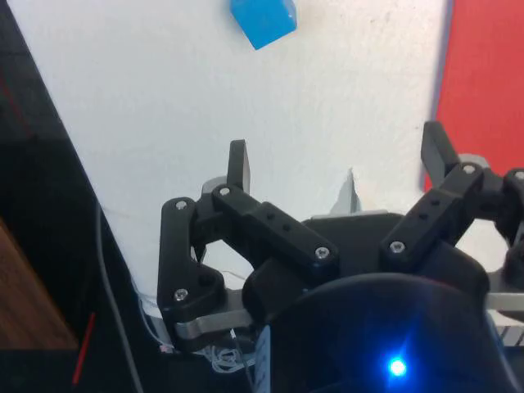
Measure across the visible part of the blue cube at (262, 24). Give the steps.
Physical size ~ 5.7 cm
Edges: (238, 24), (296, 24)
Size in the image = 296 - 238 = 58 px
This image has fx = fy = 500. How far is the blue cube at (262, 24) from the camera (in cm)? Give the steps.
Distance from the camera = focal length * physical size / size in the image = 500 * 5.7 / 58 = 49.1 cm
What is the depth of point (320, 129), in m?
0.64
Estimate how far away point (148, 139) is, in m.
0.67
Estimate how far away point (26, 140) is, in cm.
168.7
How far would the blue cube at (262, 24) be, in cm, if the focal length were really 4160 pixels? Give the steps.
Distance from the camera = focal length * physical size / size in the image = 4160 * 5.7 / 58 = 408.8 cm
